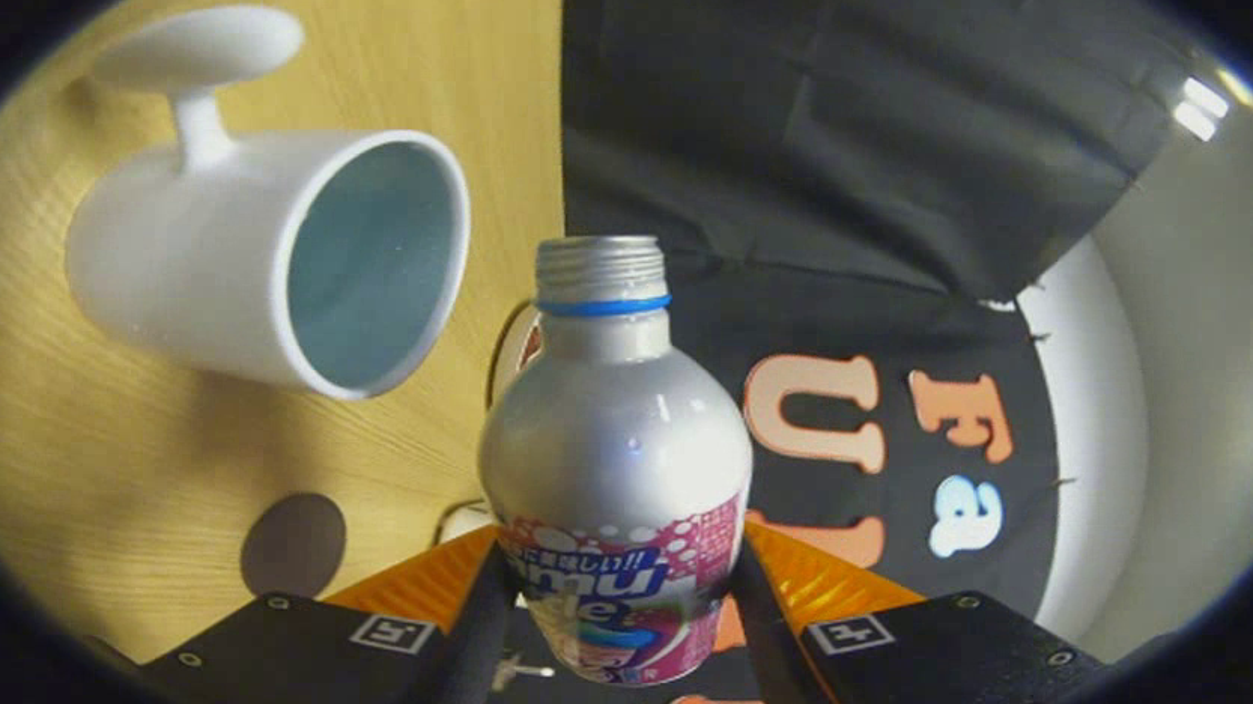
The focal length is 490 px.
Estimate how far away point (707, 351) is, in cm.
93.2
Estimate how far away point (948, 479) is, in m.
0.781
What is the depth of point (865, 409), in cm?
86.4
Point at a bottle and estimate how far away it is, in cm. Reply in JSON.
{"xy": [617, 452], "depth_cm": 9.4}
